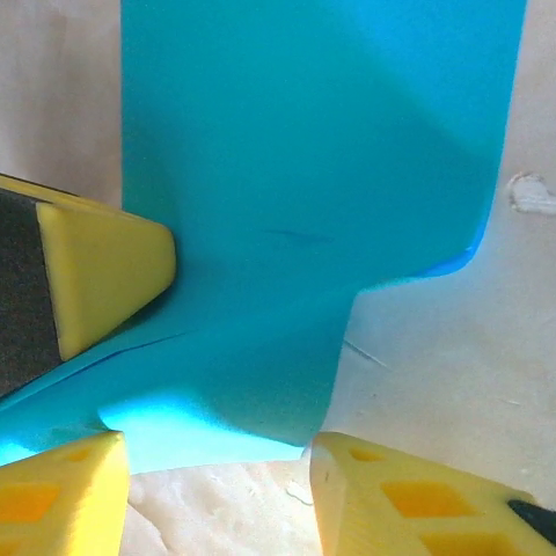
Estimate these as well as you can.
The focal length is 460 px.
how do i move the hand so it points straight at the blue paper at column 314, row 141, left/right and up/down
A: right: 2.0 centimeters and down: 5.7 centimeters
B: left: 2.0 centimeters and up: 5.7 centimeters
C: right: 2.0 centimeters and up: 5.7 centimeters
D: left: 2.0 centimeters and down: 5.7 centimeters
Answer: C
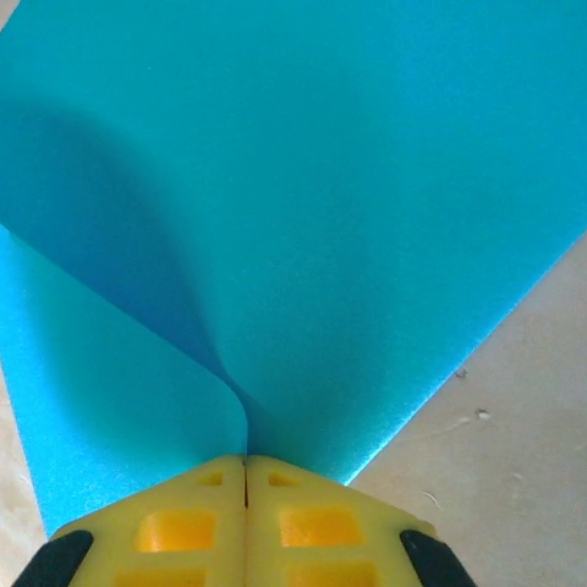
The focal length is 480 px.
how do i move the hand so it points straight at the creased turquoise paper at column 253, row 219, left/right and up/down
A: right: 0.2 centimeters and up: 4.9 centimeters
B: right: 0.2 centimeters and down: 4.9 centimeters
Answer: A
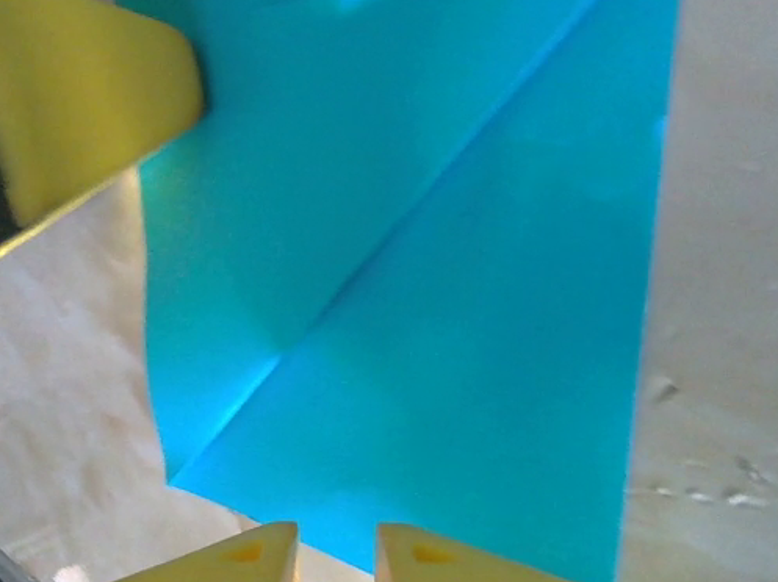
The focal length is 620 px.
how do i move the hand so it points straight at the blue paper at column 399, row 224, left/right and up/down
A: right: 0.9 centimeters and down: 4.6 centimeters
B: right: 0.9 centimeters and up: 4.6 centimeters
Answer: B
